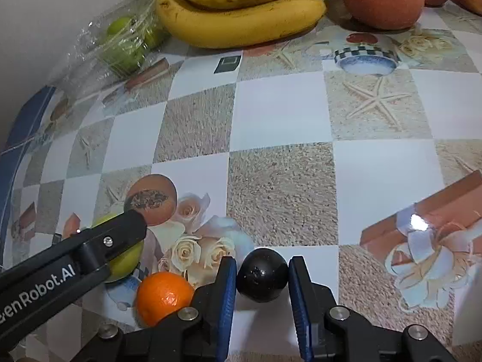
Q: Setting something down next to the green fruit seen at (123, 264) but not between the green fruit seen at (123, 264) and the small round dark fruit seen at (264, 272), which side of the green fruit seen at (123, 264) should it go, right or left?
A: Left.
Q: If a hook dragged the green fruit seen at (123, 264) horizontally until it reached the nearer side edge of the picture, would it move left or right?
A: Left.
